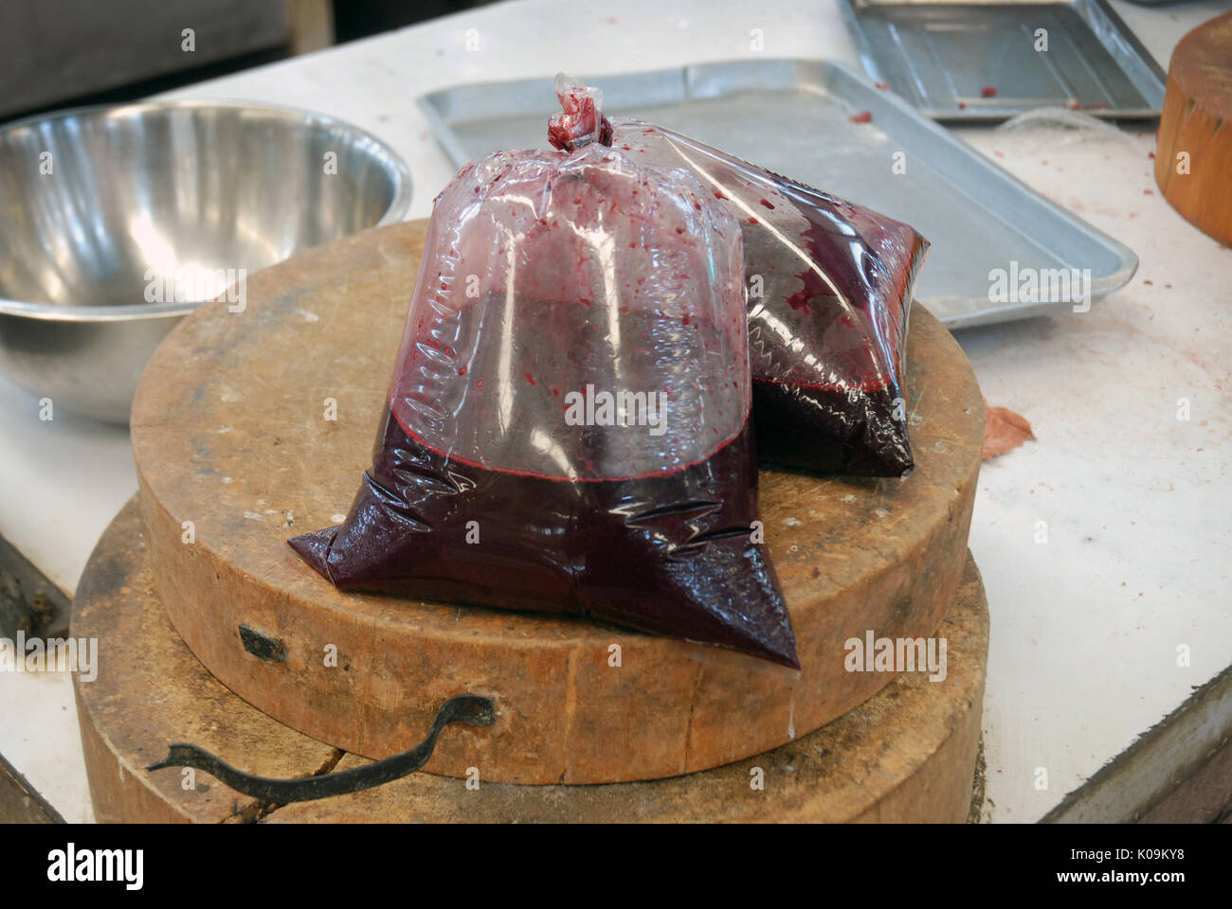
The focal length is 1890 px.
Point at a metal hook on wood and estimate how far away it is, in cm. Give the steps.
Position in the image: (340, 778)
Opposite edges: (146, 769), (496, 720)
Size in pixels = sqrt((496 - 146)^2 + (769 - 720)^2) = 353 px
Real size: about 14.1 cm
Distance from the camera = focal length * real size / size in pixels = 1890 * 14.1 / 353 = 75.5 cm
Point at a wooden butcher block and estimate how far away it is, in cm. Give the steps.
Position in the image: (775, 785)
Opposite edges: (79, 711), (972, 760)
Size in pixels = sqrt((972 - 79)^2 + (760 - 711)^2) = 894 px
Real size: about 38.4 cm
Distance from the camera = focal length * real size / size in pixels = 1890 * 38.4 / 894 = 81.2 cm
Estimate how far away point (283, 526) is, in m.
0.81
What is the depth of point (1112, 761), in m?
0.91
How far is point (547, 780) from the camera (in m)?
0.79
